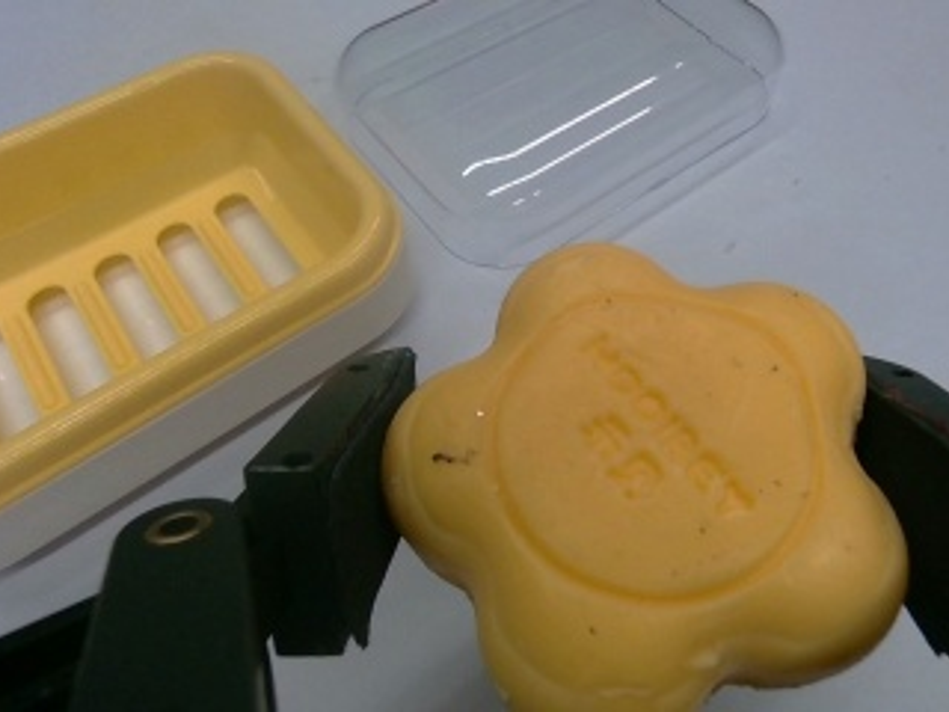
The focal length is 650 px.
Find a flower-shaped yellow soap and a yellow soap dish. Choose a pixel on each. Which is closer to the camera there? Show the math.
Flower-shaped yellow soap: pixel (630, 485), depth ≈ 6.5 cm
Yellow soap dish: pixel (167, 274), depth ≈ 17.3 cm
Comparison: 6.5 < 17.3
Answer: flower-shaped yellow soap
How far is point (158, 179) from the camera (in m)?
0.181
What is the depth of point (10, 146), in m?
0.158
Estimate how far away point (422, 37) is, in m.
0.235
